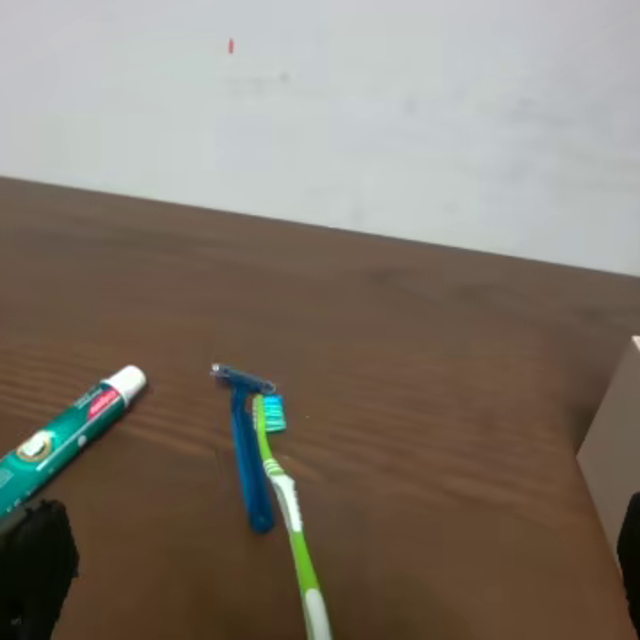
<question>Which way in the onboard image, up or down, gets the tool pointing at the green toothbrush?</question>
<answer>Down</answer>
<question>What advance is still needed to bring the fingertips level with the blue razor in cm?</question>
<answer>19.2 centimeters</answer>
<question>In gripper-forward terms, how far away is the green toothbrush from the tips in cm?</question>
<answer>13.3 centimeters</answer>
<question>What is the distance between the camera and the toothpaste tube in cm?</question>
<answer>28.9 centimeters</answer>
